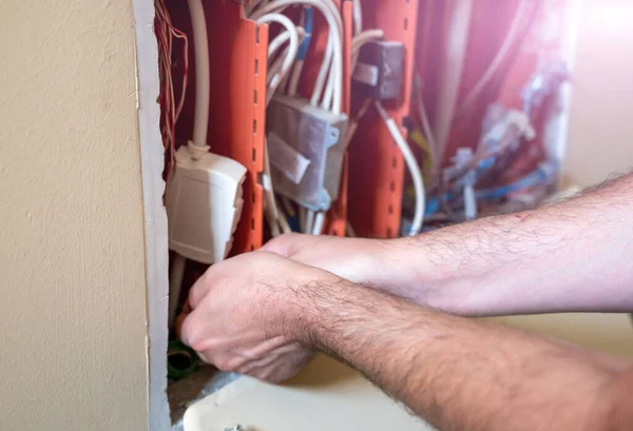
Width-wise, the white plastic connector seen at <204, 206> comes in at 0.07 m.
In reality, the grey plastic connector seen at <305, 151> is 0.08 m wide.
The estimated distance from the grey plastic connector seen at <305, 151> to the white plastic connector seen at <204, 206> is 0.14 m.
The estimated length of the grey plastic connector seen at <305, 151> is 0.12 m.
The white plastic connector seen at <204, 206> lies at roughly 0.91 m from the camera.
